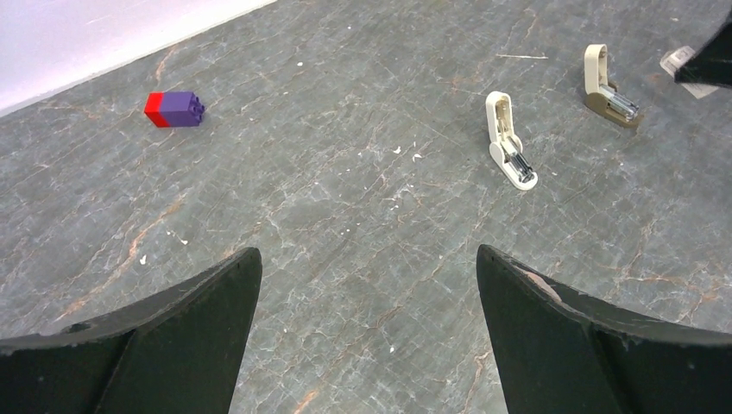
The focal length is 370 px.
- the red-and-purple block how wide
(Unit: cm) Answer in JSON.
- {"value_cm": 4.4}
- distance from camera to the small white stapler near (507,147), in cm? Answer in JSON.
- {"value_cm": 42.3}
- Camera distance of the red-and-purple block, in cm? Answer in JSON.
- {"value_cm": 46.2}
